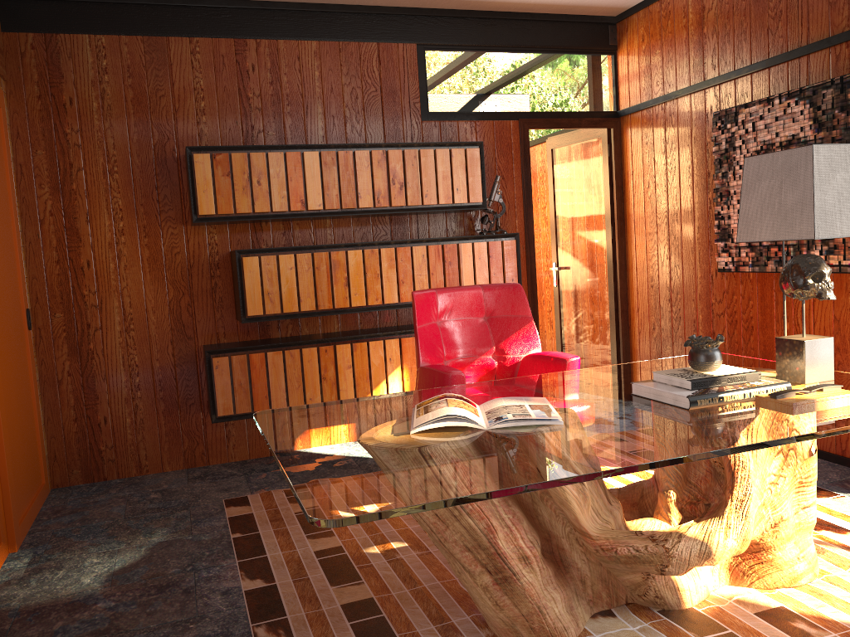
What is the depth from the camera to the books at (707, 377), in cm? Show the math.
Opposite edges: (654, 381), (757, 371)
True size across the line of sight ≈ 32.0 cm
Apparent size = √((757 − 654)² + (381 − 371)²) = 103 px
Focal length ≈ 740 px
Distance from the camera = focal length × true size / apparent size = 740 × 32.0 / 103 = 229.9 cm
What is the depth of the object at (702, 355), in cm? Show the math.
Opposite edges: (685, 341), (724, 341)
True size across the line of sight ≈ 12.0 cm
Apparent size = 724 − 685 = 39 px
Distance from the camera = focal length × true size / apparent size = 740 × 12.0 / 39 = 227.7 cm
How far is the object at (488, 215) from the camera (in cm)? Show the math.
Opposite edges: (496, 175), (492, 233)
True size across the line of sight ≈ 35.3 cm
Apparent size = √((496 − 492)² + (233 − 175)²) = 58 px
Distance from the camera = focal length × true size / apparent size = 740 × 35.3 / 58 = 450.4 cm
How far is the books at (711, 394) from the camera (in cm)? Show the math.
Opposite edges: (631, 394), (790, 387)
True size across the line of sight ≈ 49.0 cm
Apparent size = √((790 − 631)² + (394 − 387)²) = 159 px
Distance from the camera = focal length × true size / apparent size = 740 × 49.0 / 159 = 228.1 cm
